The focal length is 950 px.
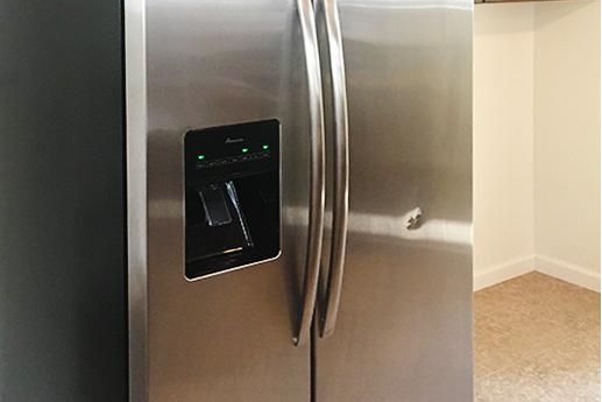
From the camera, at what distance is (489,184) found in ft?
13.8

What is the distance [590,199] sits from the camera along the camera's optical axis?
4161 mm

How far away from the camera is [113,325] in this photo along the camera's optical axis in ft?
6.19

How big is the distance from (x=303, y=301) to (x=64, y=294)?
20.9 inches

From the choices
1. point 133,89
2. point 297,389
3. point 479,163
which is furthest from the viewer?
point 479,163

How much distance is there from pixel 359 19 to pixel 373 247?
0.51m

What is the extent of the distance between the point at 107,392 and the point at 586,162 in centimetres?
273

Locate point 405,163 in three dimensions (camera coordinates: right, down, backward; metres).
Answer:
(0.24, -0.09, -2.21)

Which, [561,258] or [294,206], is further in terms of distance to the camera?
[561,258]

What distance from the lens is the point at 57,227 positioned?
2076 millimetres

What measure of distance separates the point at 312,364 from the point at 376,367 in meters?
0.22

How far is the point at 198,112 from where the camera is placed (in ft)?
5.94

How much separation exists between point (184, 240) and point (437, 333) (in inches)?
32.4

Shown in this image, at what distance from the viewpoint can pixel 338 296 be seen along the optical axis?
6.79 feet

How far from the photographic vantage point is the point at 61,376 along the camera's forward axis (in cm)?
213

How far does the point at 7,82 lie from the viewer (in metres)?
2.26

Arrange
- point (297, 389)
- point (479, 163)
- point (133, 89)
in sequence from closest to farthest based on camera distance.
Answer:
1. point (133, 89)
2. point (297, 389)
3. point (479, 163)

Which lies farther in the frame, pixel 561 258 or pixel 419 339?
pixel 561 258

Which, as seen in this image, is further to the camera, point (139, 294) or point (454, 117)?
point (454, 117)

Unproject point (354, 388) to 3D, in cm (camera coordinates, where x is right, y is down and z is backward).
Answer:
(12, 43, -221)

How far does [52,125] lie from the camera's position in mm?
2048

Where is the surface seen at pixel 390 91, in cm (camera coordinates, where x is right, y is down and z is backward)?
(20, -25, -215)

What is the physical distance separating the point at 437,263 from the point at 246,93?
0.74 m
